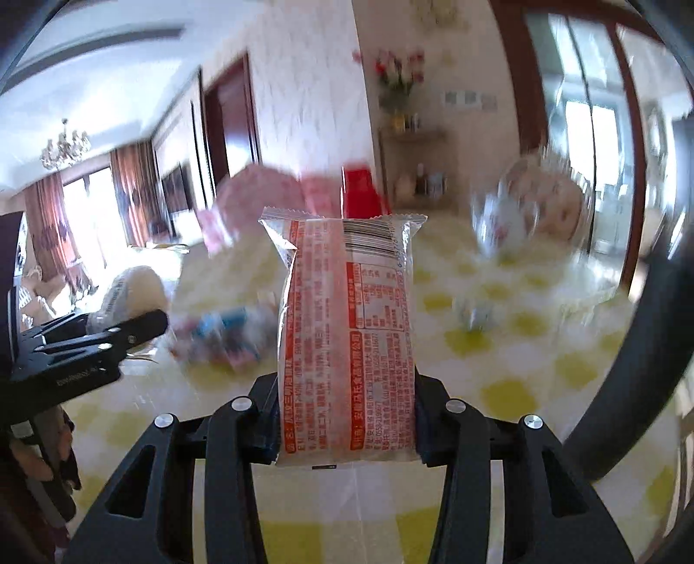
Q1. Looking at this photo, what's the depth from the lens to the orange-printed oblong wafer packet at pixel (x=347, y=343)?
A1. about 88 mm

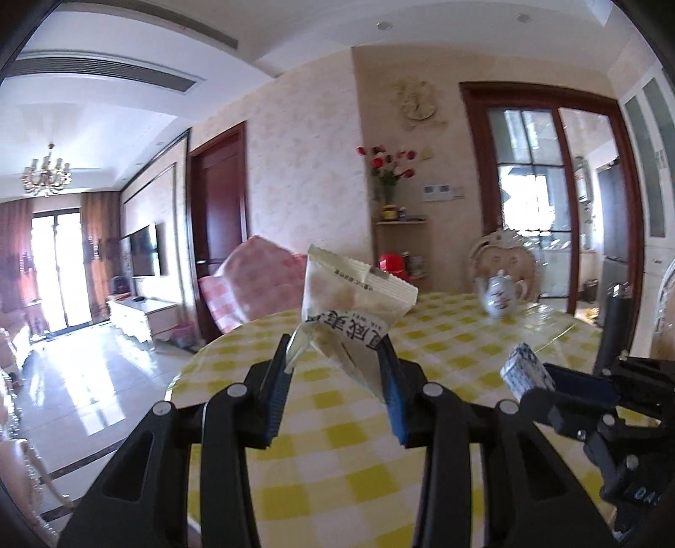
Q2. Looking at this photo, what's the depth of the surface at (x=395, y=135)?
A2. about 1698 mm

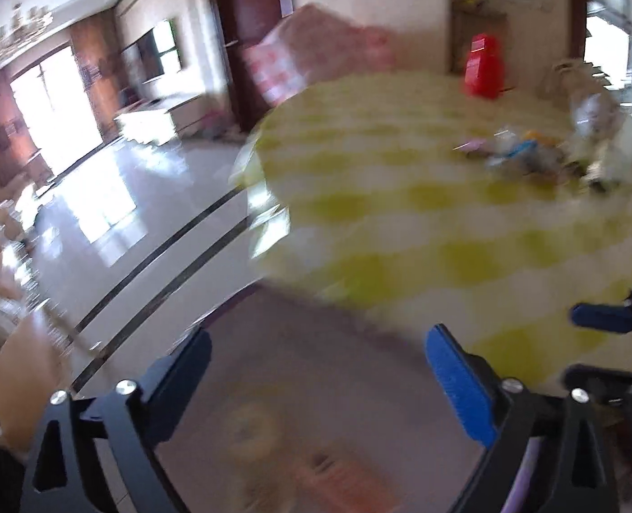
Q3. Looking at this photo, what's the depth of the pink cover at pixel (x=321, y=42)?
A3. about 1055 mm

